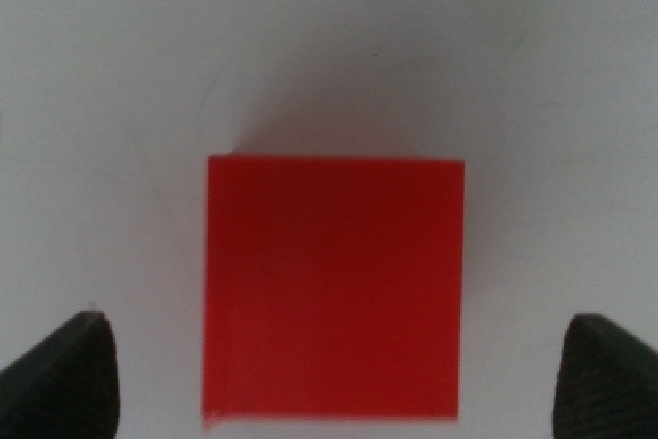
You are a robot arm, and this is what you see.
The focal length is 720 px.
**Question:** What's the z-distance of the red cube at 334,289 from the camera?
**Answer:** Depth: 0.144 m.

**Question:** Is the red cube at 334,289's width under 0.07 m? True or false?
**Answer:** true

